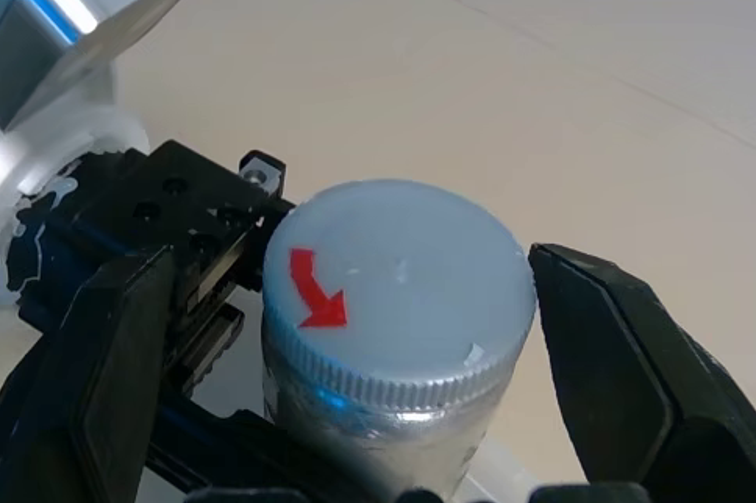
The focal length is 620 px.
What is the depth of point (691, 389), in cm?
8.0
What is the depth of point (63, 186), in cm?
13.5
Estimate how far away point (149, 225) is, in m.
0.14
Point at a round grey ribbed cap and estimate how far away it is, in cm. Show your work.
Location: (400, 288)
Opposite edges: (264, 294), (533, 294)
Size in pixels = 533 − 264 = 269 px
Real size ≈ 4.9 cm
Depth = focal length × real size / size in pixels = 620 × 4.9 / 269 = 11.3 cm
